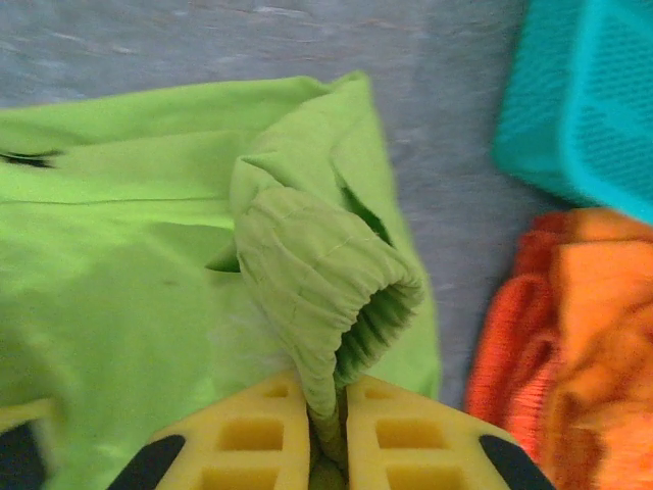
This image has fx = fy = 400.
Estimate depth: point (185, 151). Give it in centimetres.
24.9

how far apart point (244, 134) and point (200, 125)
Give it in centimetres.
2.9

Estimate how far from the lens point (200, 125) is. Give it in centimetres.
25.8

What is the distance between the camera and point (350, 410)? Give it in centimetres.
7.1

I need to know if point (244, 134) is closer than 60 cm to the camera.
Yes

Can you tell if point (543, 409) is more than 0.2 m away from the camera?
Yes

